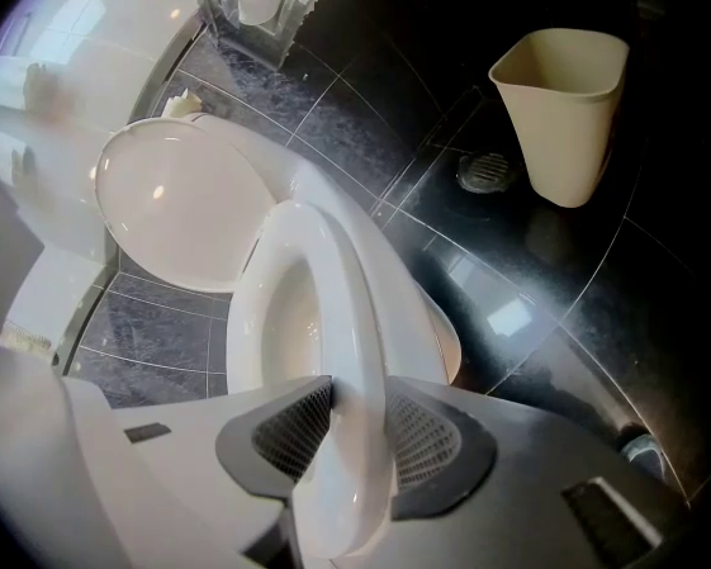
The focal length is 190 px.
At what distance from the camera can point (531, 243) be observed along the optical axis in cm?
34.0

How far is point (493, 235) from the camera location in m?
0.410

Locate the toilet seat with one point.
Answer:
[331, 280]

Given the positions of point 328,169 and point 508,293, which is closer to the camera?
point 508,293

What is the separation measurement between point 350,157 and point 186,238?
54.3 cm

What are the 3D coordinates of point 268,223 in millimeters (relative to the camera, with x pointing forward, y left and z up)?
(328, 162, 112)

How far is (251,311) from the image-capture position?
0.344m

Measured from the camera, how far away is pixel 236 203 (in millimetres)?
320

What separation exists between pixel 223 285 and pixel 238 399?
43.2cm

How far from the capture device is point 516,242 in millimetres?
366

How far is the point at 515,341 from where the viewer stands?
13.02 inches

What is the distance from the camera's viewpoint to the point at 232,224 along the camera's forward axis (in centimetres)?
34.1

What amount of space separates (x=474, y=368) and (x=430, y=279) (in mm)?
256

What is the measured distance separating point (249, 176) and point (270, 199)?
59 millimetres

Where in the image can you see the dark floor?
(548, 290)

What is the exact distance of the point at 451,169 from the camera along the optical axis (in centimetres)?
53.3

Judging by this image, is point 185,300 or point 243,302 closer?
point 243,302

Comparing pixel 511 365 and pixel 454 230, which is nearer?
pixel 511 365

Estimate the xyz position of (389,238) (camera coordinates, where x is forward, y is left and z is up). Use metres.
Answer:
(0.658, -0.121, 0.161)
